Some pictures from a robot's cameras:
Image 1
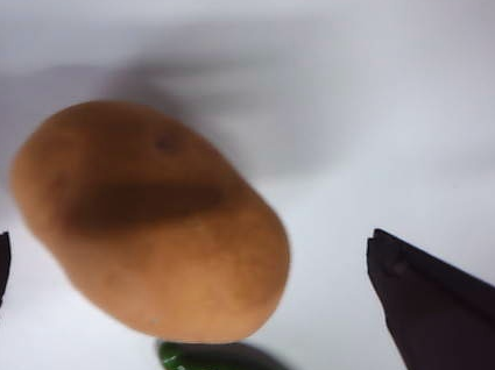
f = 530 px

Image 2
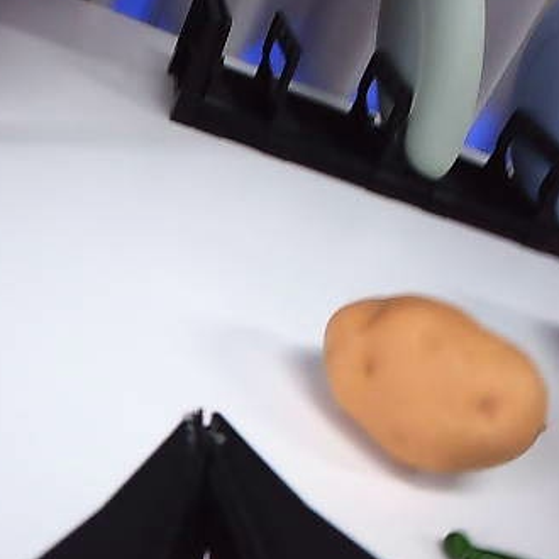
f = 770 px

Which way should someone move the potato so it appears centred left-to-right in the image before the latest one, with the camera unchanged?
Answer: right
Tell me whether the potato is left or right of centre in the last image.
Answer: right
